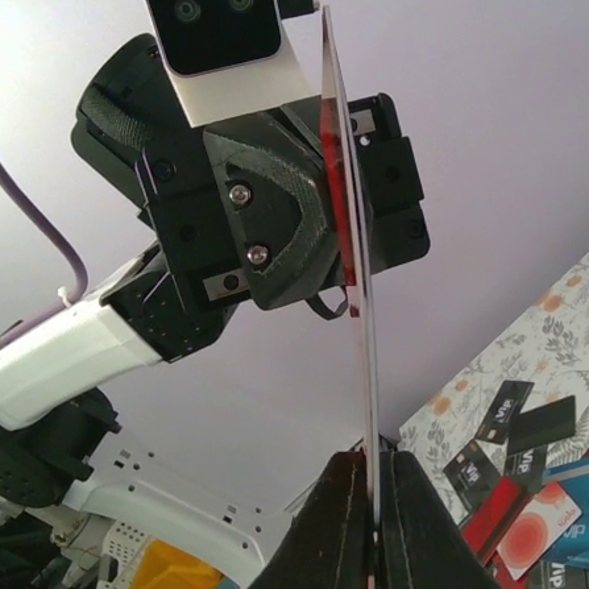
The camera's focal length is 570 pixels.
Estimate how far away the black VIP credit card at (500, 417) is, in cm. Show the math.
True size ≈ 8.1 cm
Opposite edges: (489, 441), (518, 381)
Apparent size = √((518 − 489)² + (441 − 381)²) = 67 px
Depth = focal length × true size / apparent size = 570 × 8.1 / 67 = 68.9 cm
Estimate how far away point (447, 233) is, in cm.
77.1
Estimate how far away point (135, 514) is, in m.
0.468
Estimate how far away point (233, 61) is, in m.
0.195
